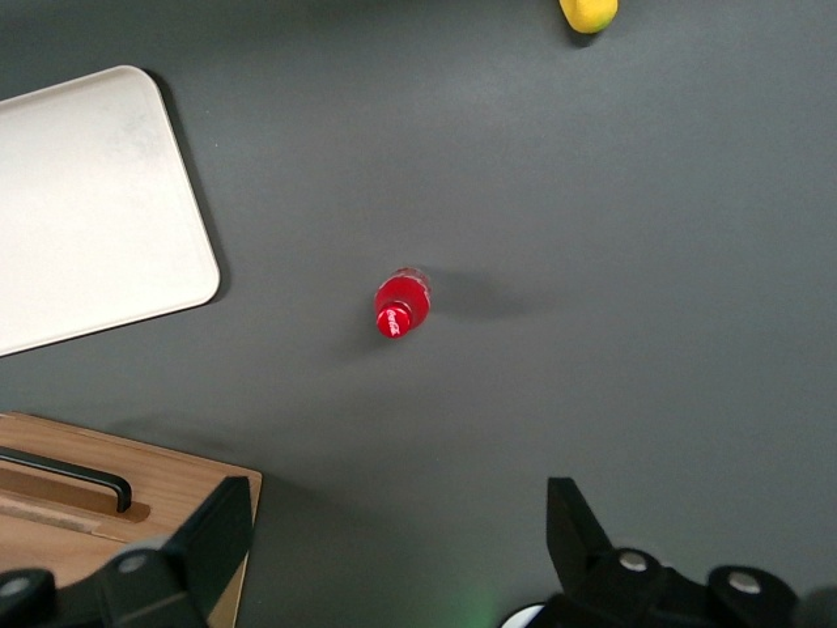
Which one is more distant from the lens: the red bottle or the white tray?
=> the white tray
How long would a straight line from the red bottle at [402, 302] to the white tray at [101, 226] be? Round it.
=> around 40cm
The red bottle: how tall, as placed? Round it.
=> around 18cm
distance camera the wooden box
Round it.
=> around 48cm
